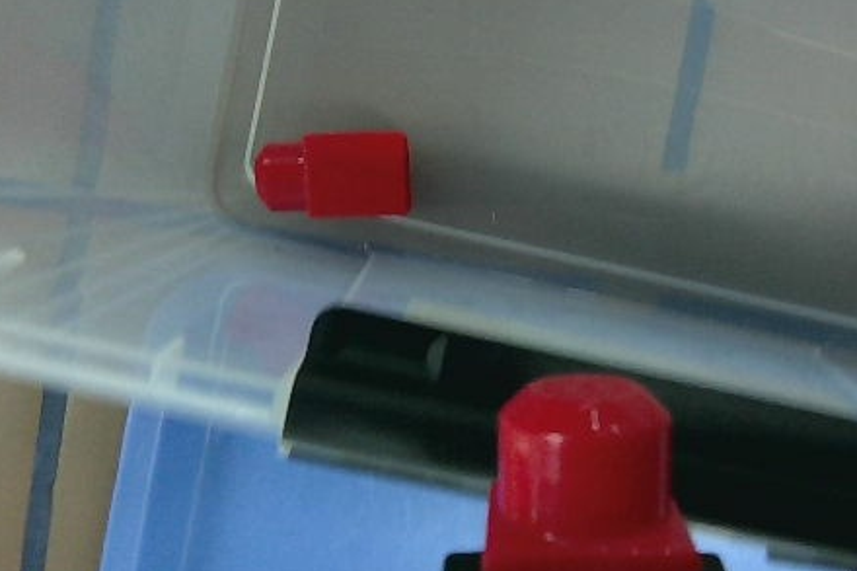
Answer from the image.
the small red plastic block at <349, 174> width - 3.1cm
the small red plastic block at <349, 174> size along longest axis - 5.7cm
